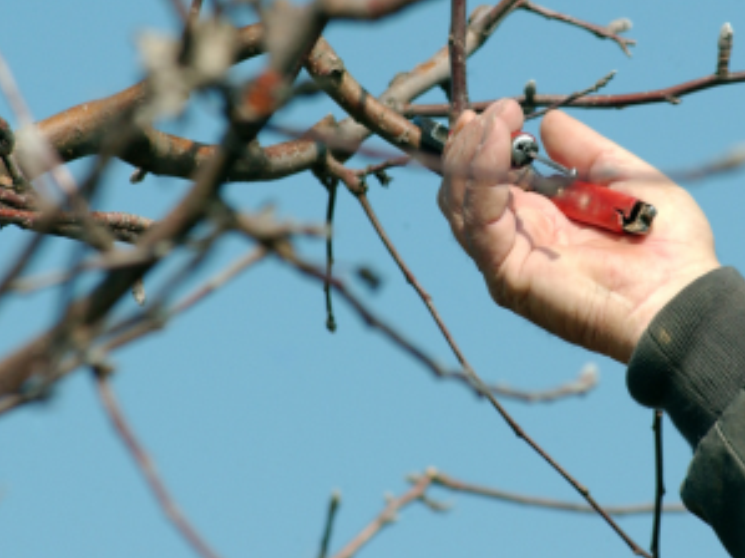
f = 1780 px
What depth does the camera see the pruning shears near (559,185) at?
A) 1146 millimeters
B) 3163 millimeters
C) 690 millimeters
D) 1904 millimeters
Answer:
A
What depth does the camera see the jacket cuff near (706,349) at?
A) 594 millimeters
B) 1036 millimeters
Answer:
B
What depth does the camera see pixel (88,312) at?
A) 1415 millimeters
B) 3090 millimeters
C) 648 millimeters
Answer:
C
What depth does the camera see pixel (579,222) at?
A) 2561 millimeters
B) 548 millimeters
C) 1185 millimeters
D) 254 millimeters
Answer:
C
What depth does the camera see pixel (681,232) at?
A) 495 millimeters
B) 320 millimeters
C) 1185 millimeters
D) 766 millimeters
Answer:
C
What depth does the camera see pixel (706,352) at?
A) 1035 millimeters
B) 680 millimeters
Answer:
A
